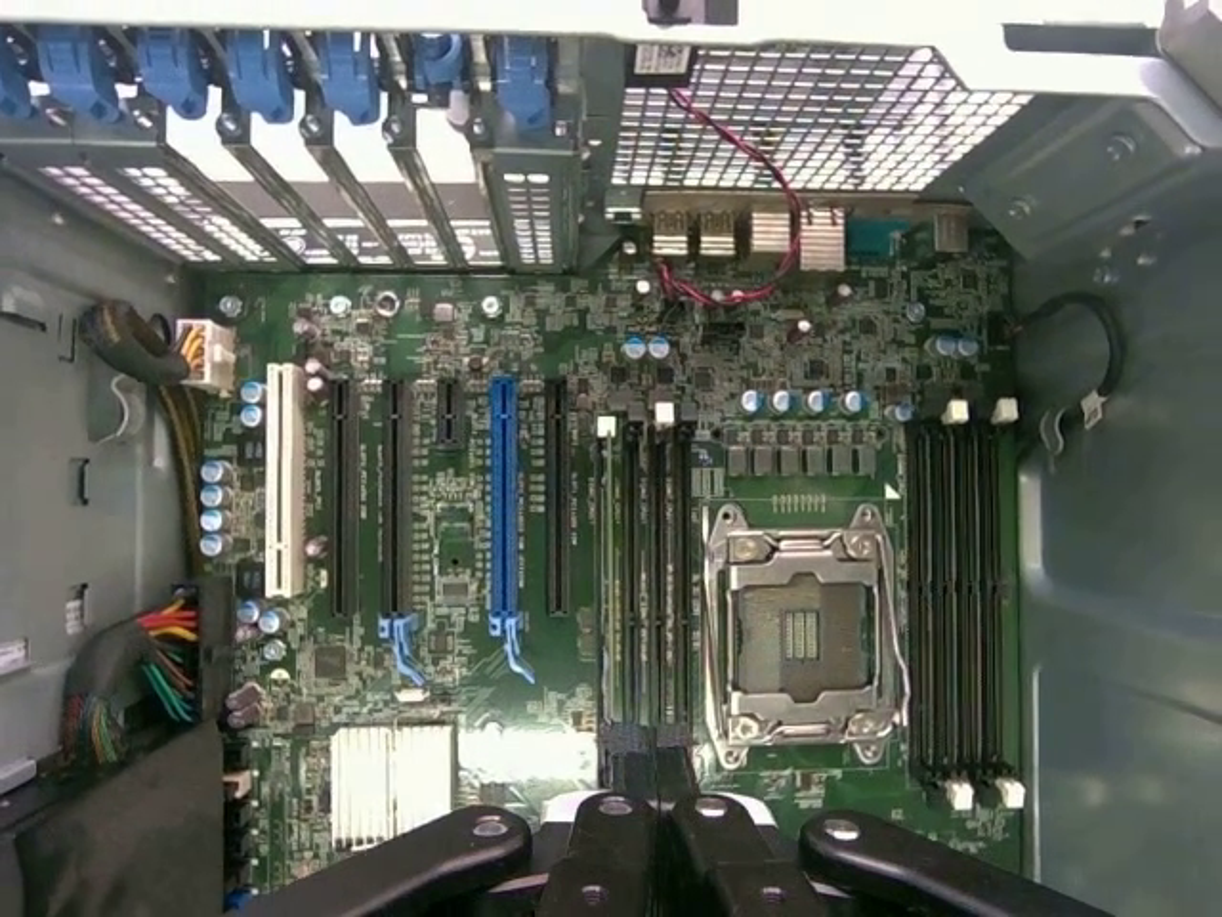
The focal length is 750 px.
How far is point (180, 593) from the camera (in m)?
0.26
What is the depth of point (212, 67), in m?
0.18
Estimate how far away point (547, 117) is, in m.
0.18
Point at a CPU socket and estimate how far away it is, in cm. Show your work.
Position in the image: (804, 660)
Edge pixels: (800, 530), (808, 742)
Apparent size = √((808 - 800)² + (742 - 530)²) = 212 px
Real size ≈ 8.3 cm
Distance from the camera = focal length · real size / apparent size = 750 · 8.3 / 212 = 29.4 cm
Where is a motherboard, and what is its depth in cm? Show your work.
Position in the image: (545, 524)
Edge pixels: (233, 574), (1014, 551)
Apparent size = √((1014 - 233)² + (574 - 551)²) = 781 px
Real size ≈ 31.0 cm
Distance from the camera = focal length · real size / apparent size = 750 · 31.0 / 781 = 29.8 cm
